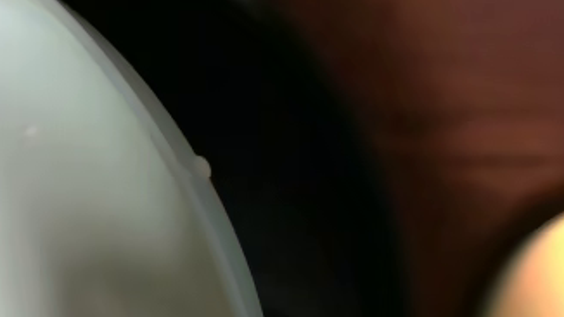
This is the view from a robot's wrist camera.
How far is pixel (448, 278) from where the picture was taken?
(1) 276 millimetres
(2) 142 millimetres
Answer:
(1) 276 millimetres
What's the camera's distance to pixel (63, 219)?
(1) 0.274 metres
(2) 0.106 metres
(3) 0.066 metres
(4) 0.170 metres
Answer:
(2) 0.106 metres
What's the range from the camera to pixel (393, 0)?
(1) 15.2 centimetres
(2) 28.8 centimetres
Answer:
(2) 28.8 centimetres
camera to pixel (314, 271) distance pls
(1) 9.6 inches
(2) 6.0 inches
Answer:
(1) 9.6 inches
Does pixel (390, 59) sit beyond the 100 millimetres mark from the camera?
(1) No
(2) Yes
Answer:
(2) Yes
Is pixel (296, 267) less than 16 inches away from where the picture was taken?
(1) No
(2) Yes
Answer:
(2) Yes
